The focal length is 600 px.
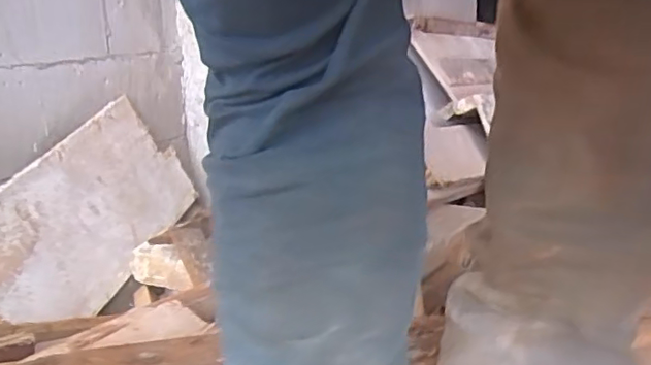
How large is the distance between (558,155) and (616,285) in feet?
0.286

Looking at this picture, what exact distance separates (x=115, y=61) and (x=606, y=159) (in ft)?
3.642

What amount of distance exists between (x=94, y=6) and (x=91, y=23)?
0.113ft

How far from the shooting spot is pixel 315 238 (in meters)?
0.244

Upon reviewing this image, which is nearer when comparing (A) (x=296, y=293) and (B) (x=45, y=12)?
(A) (x=296, y=293)

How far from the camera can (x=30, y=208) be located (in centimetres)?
99.3

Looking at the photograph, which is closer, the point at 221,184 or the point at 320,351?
the point at 320,351

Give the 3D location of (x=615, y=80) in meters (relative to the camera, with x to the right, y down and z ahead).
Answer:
(0.154, -0.053, 0.372)

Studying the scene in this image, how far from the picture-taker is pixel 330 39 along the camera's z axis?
0.816 ft

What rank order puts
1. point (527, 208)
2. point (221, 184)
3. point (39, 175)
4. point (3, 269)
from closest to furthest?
point (221, 184) → point (527, 208) → point (3, 269) → point (39, 175)

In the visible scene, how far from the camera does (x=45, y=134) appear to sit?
1099mm

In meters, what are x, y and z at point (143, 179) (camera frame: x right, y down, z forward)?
(-0.404, -0.007, 1.289)

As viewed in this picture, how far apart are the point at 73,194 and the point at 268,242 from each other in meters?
0.957

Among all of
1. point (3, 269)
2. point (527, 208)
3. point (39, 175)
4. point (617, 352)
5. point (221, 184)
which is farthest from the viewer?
point (39, 175)

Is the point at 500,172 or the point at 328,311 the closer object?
the point at 328,311

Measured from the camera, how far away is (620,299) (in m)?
0.389

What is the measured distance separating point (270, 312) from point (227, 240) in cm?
4.0

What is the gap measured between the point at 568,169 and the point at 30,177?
915 mm

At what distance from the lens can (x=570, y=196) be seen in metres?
0.375

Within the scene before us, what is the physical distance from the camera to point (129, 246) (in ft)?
3.949

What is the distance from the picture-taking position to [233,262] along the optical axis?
0.251m

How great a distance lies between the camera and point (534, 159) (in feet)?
1.259

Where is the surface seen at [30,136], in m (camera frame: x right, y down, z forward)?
(-0.560, -0.090, 1.074)
